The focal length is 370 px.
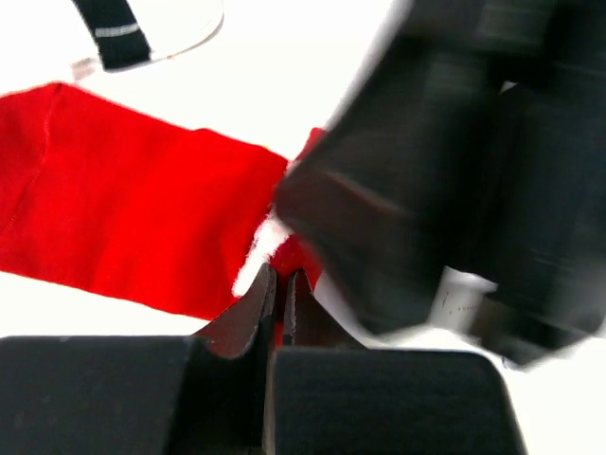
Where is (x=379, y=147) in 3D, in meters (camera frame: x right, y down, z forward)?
(0.018, -0.019, 0.087)

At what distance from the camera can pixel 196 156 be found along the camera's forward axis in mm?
164

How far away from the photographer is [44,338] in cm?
3.4

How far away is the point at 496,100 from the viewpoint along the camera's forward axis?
6.9 centimetres

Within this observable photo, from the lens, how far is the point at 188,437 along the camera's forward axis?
37mm

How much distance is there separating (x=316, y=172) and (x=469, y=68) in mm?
52

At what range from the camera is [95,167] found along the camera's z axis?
154 millimetres

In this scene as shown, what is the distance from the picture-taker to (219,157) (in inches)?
6.52

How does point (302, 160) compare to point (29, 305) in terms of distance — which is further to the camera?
point (29, 305)

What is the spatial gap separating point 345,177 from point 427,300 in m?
0.037

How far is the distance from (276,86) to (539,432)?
231mm

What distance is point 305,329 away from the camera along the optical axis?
0.274 ft

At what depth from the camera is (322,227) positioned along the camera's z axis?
0.107m

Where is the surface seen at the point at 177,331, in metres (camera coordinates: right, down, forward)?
(-0.056, 0.045, 0.166)

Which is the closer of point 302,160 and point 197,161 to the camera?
point 302,160

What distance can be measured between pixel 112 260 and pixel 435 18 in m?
0.144

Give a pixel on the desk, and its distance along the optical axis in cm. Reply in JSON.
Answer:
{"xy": [283, 57], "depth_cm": 17.4}

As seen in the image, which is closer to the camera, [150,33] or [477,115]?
[477,115]
